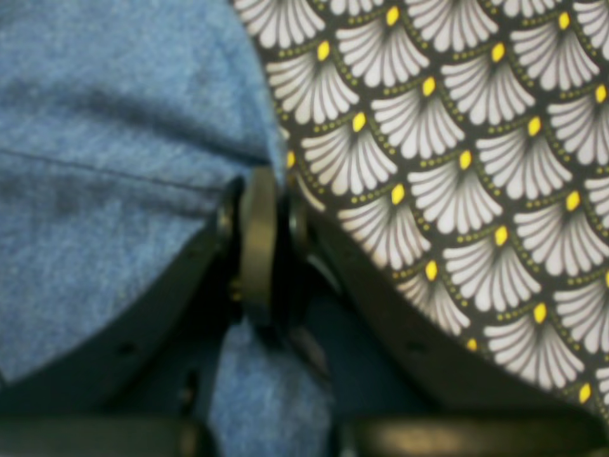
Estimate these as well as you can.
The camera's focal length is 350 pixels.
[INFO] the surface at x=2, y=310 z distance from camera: 0.101 meters
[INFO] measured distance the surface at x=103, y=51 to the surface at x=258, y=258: 0.085 meters
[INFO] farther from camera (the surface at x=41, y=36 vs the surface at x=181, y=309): the surface at x=41, y=36
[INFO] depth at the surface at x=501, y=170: 0.127 meters
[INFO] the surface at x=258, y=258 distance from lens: 0.087 meters
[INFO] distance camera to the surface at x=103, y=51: 0.105 meters
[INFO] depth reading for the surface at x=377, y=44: 0.123 meters
